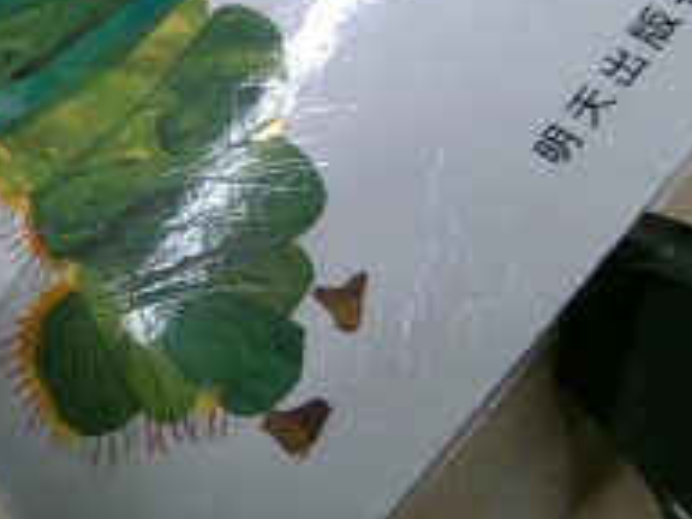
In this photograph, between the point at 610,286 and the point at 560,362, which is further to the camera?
the point at 560,362

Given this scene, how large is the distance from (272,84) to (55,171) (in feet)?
0.095

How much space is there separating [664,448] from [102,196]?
0.065 m

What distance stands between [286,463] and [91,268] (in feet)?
0.103

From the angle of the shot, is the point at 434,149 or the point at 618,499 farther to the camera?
the point at 618,499

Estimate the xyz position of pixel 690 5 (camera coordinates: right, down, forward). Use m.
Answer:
(0.033, -0.025, 0.083)

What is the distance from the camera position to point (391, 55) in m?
0.088

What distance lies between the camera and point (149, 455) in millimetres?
84

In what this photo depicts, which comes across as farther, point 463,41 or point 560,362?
point 560,362

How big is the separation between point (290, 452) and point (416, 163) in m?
0.033

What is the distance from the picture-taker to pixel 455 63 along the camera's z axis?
0.086m

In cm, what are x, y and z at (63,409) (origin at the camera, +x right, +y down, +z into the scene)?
(-3.2, 1.7, 8.6)

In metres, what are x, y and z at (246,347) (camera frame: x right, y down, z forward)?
(-0.011, 0.009, 0.084)

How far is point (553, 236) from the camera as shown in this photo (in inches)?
3.20

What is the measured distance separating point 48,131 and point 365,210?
0.042 metres

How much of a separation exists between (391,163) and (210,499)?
0.131 feet

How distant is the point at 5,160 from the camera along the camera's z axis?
9.4 centimetres

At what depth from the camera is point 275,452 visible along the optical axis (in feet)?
0.268

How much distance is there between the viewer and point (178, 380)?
3.33 inches

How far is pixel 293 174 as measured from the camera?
0.087m

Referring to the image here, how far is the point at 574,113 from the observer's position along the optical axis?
0.272 feet
